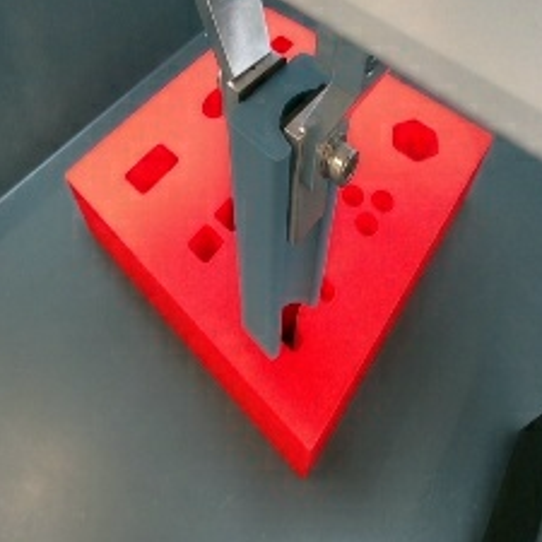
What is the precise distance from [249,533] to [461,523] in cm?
12.1

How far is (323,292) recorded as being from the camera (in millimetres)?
237

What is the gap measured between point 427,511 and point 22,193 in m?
0.369

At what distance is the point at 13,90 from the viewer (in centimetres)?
31.1

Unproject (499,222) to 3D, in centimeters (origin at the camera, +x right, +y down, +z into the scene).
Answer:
(18.8, -3.0, 31.4)

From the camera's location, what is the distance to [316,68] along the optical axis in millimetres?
128

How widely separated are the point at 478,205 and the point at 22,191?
400mm

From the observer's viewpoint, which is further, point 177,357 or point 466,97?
point 177,357

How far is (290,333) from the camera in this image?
0.721 ft

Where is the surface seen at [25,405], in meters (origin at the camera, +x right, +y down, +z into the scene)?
(-0.165, 0.068, 0.244)

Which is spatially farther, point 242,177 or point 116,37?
point 116,37

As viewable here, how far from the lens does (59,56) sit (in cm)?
33.1

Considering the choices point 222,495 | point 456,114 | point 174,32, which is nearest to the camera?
point 222,495

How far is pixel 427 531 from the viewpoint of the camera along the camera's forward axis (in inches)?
8.42

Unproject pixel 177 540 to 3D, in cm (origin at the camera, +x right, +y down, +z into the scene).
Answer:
(-5.4, 11.6, 21.0)

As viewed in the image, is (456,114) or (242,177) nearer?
(242,177)

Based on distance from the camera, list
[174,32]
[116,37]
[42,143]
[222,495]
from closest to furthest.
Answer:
1. [222,495]
2. [42,143]
3. [116,37]
4. [174,32]

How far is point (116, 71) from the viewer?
0.376 m

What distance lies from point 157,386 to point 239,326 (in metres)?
0.077

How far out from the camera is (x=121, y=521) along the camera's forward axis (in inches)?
8.42

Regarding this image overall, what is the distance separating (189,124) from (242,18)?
18.5cm

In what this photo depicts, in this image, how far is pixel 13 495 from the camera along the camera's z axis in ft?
0.719
